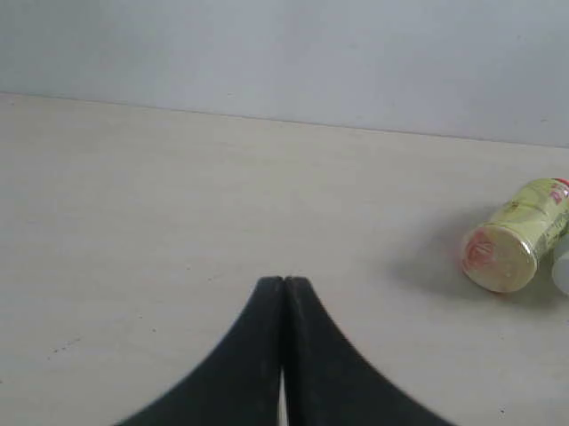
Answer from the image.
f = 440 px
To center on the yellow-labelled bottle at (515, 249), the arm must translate right.
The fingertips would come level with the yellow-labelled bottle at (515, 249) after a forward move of 23.4 cm.
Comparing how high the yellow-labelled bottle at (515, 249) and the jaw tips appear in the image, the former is higher.
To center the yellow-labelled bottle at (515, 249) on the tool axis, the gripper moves 19.6 cm right and 10.5 cm down.
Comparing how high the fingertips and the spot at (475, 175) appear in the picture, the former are lower.
